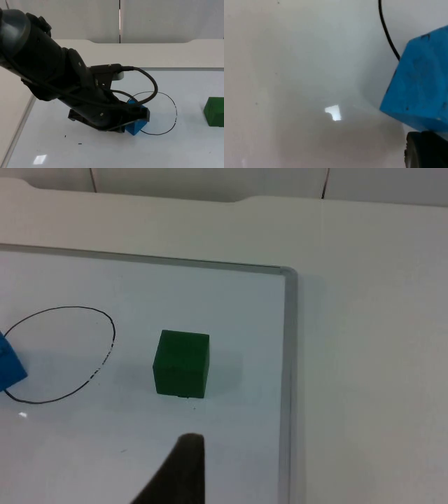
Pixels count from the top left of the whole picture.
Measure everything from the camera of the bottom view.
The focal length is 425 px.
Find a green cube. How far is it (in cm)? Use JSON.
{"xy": [181, 364], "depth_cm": 41.1}
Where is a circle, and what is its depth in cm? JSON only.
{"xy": [59, 354], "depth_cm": 48.0}
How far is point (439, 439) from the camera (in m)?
0.418
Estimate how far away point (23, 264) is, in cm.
58.3
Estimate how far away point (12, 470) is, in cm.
39.2
